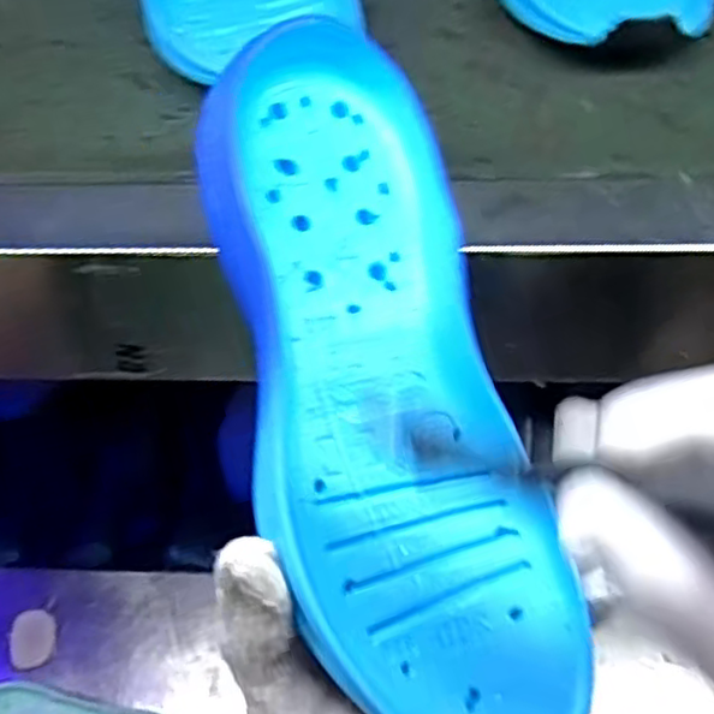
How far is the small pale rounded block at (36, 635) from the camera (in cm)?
66.7
